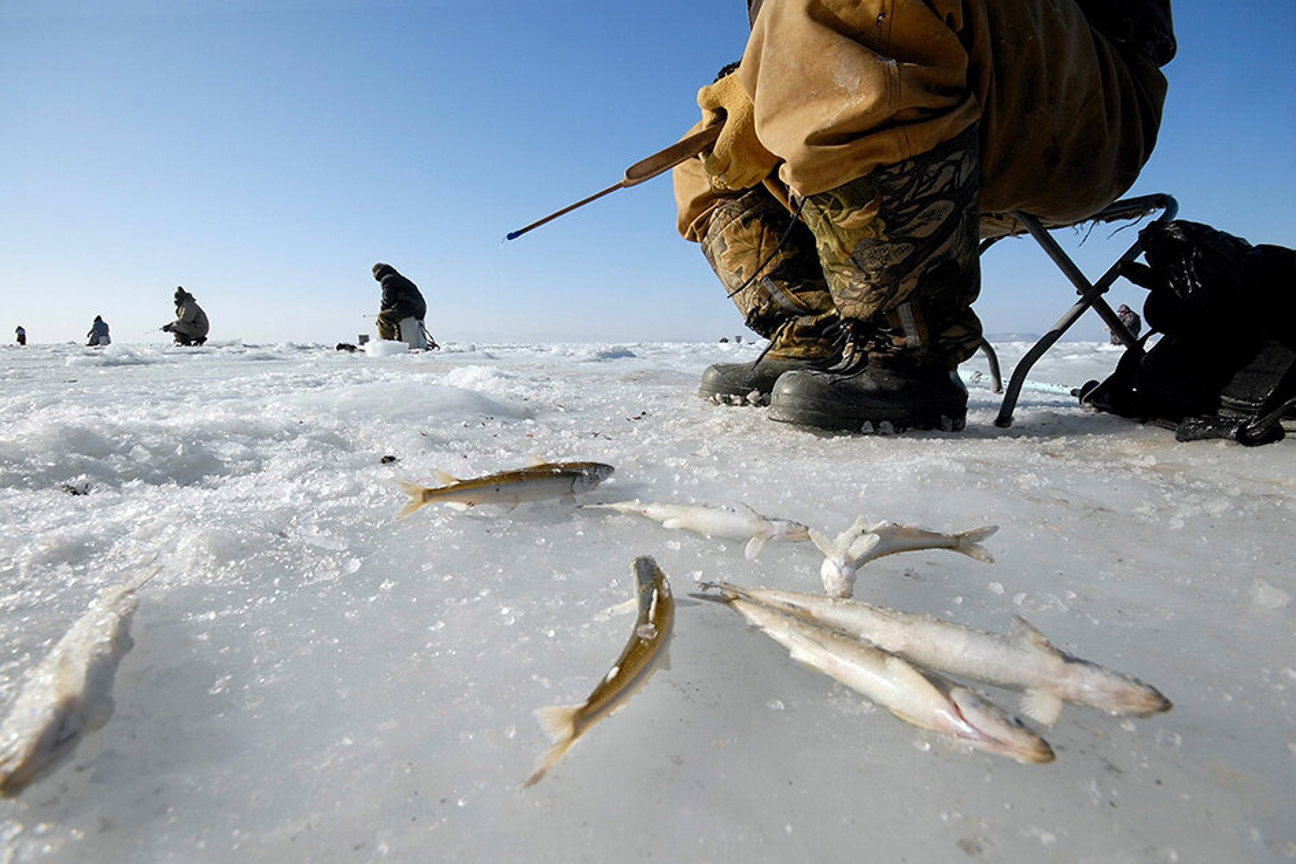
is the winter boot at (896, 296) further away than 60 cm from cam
Yep.
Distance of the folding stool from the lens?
109.2 cm.
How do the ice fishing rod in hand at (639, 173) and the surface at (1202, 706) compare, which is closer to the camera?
The surface at (1202, 706).
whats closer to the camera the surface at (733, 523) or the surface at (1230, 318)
The surface at (733, 523).
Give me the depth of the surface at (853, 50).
76.9 cm.
